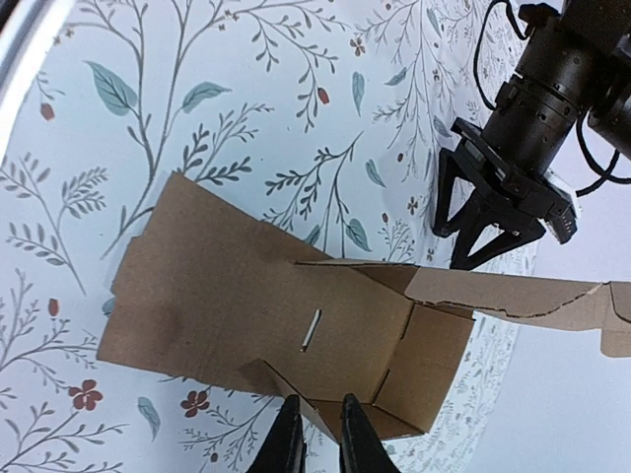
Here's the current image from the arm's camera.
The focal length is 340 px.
> If I'm looking through this camera, how far away is the point at (38, 224)?
About 11.2 centimeters.
> Checking: how far is the point at (479, 392) from my camera right now?
About 45.5 centimeters.
> The point at (345, 243) and the point at (401, 212): which one is nearer to the camera?
The point at (345, 243).
> What's the as-the-crow-flies distance from the point at (454, 292) to the point at (401, 212)?
About 13.7 centimeters.
> what depth is the point at (368, 169) at
About 23.1 centimeters.
> Using depth, how far is the point at (345, 243) from the point at (479, 392)?
About 41.5 centimeters.
